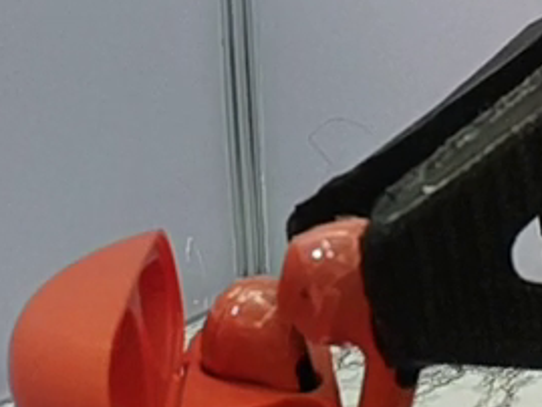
[INFO] distant one of pixel [176, 21], pixel [13, 15]: pixel [176, 21]
[INFO] pixel [119, 81] camera depth: 778 mm
[INFO] camera-to-pixel [119, 307] distance: 73 mm
[INFO] spatial distance pixel [176, 21] to pixel [13, 15]: 242 mm
[INFO] depth at pixel [309, 321]: 76 mm
